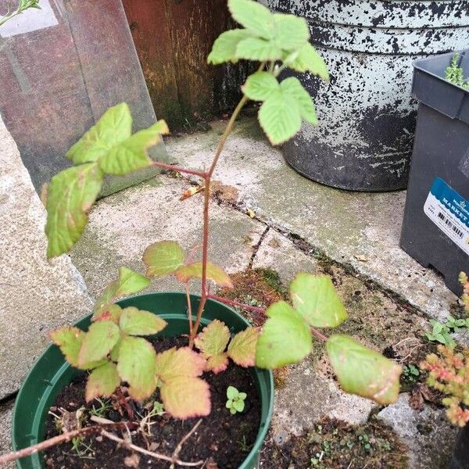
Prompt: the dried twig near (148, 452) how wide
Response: 0.4 cm

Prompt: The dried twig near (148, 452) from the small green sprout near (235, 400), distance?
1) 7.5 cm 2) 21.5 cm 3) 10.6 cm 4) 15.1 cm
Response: 3

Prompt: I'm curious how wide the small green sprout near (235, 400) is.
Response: 1.7 cm

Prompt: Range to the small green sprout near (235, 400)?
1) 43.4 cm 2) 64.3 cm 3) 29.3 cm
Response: 2

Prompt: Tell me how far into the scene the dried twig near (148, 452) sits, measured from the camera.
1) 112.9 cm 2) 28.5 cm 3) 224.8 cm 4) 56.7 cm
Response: 4

